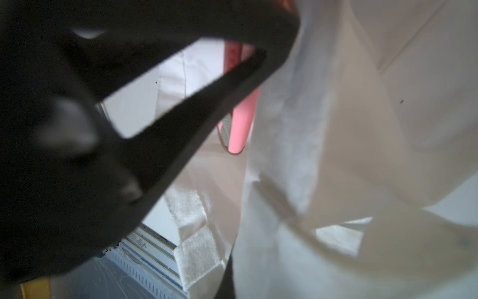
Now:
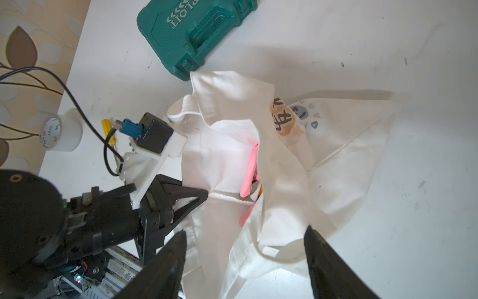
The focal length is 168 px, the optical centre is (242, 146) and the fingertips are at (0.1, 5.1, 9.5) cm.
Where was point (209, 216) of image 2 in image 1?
[209, 178]
